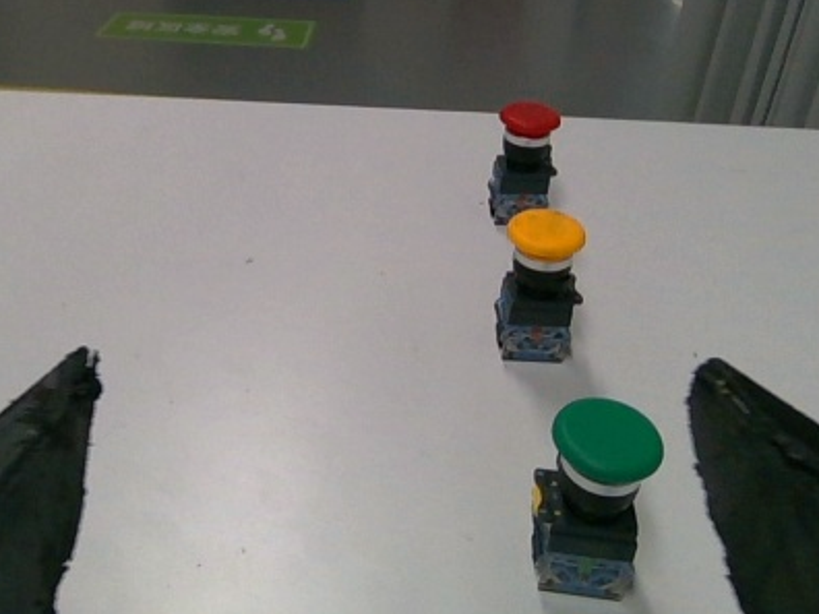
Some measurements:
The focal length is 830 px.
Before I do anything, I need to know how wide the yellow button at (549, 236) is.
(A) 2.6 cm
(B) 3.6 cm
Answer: B
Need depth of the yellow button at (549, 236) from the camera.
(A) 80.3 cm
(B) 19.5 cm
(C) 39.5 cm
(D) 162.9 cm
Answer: C
